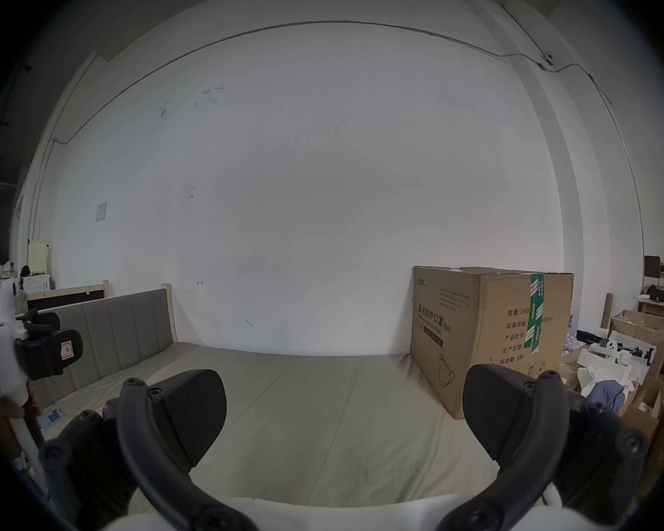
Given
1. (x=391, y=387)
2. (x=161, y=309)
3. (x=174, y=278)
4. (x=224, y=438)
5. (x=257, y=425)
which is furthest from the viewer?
(x=174, y=278)

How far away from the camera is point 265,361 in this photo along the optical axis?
1016 millimetres

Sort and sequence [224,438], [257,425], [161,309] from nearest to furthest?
1. [224,438]
2. [257,425]
3. [161,309]

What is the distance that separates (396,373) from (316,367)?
392 mm

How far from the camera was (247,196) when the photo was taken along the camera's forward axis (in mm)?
1138

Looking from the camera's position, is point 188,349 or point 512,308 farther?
point 188,349

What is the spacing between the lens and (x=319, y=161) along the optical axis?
1.12 m

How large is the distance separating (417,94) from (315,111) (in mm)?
716

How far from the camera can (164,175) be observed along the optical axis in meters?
1.15

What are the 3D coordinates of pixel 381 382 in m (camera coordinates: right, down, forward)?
(0.210, 0.507, 0.815)

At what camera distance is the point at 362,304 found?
1.13m

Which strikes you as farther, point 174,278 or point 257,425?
point 174,278

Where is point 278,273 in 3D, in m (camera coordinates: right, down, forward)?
(-0.291, 0.044, 1.142)

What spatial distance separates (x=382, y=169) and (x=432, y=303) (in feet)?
2.51

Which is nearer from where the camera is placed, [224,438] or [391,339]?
[224,438]

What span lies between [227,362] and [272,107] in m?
1.55

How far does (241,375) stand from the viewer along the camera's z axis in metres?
0.85

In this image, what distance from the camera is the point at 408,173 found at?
1095 mm

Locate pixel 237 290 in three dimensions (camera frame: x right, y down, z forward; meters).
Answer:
(-0.545, 0.143, 1.151)

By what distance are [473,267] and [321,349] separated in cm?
101.2

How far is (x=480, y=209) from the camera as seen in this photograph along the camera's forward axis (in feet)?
3.53

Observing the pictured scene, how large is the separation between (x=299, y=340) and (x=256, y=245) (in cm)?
57.8

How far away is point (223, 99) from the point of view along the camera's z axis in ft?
3.70
